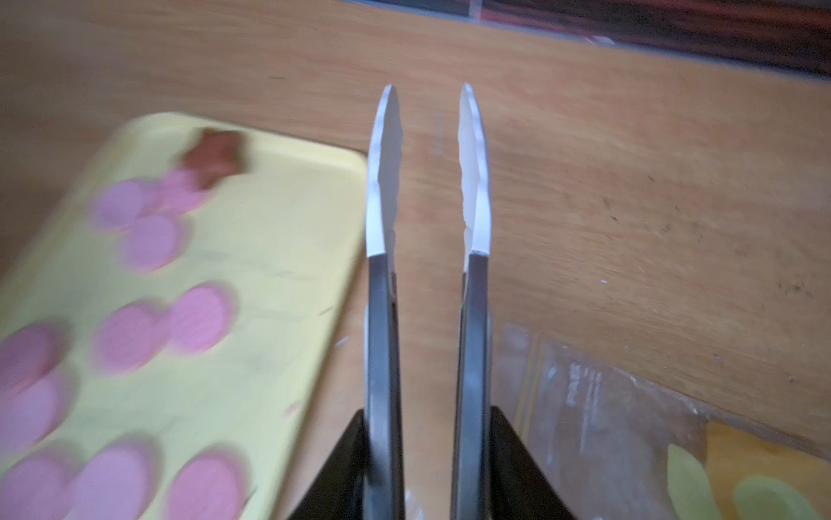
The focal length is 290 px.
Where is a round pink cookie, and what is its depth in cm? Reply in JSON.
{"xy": [206, 493], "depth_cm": 16.1}
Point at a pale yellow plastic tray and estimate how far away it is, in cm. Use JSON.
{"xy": [275, 241], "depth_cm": 21.7}
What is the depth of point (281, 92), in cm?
27.3
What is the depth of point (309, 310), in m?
0.20
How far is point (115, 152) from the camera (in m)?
0.24
